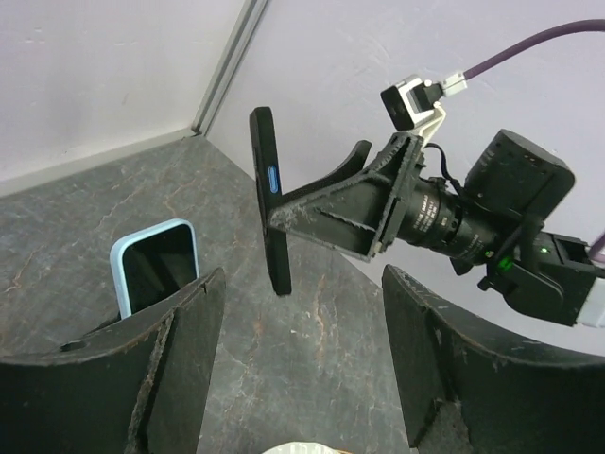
- Give the along-axis distance from the fingertip plane to the phone at <152, 260>. Answer in cm. Just the number.
= 8.6
- If you want to line up with the phone at <152, 260>, is it a left or a right move?
= left
